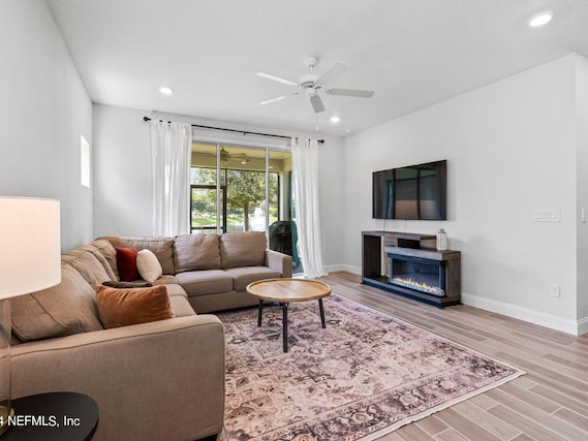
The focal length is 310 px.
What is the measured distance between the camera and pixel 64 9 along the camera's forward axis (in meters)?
2.34

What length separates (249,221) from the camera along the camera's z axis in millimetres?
5495

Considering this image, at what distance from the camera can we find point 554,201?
310cm

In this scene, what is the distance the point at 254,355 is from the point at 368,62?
293cm

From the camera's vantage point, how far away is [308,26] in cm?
252

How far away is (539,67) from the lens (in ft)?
10.5

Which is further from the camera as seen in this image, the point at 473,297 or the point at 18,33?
the point at 473,297

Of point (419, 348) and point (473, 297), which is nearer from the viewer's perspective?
point (419, 348)

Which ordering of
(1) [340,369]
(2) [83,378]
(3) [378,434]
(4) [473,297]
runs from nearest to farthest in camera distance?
(2) [83,378]
(3) [378,434]
(1) [340,369]
(4) [473,297]

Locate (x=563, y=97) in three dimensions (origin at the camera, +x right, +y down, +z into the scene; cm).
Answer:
(261, -119, 303)

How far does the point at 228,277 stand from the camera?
12.1 ft

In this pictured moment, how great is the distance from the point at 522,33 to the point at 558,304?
2.53 m

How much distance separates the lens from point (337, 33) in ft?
8.58

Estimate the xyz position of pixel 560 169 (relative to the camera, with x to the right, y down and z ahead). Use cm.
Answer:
(261, -50, 305)

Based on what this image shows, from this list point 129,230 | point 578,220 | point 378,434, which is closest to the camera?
point 378,434

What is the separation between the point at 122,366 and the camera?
1360 mm

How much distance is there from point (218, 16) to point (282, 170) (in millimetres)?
3475

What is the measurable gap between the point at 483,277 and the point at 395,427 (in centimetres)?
270

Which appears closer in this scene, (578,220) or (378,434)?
(378,434)

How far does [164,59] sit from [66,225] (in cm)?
183

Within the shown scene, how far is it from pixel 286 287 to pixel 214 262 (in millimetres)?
1312

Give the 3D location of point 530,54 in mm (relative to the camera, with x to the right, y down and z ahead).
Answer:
(2244, -1578, 2962)

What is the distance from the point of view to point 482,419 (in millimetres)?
1774
